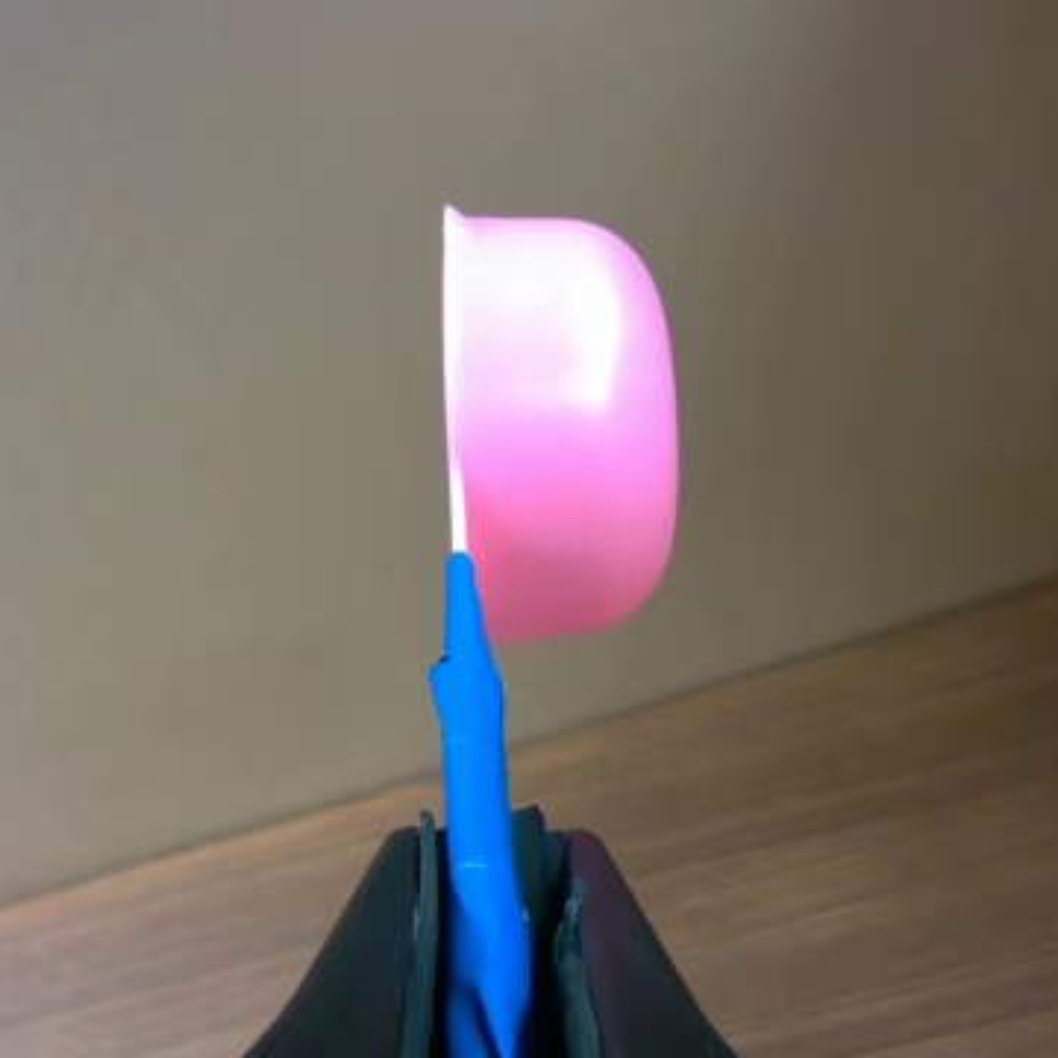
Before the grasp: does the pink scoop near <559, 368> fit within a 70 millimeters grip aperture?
Yep
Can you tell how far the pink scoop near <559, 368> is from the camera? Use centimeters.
12.7
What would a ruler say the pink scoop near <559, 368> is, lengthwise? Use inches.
2.3
